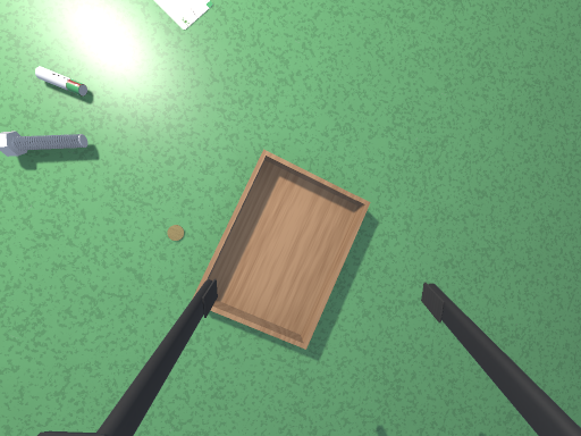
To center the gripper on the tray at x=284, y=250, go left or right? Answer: left
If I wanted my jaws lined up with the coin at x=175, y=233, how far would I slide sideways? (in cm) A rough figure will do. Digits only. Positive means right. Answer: -17
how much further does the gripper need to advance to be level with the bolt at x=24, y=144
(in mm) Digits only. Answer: 178
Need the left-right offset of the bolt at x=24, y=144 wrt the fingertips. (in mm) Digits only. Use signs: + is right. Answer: -325
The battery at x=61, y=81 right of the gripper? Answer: no
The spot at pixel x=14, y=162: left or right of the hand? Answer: left
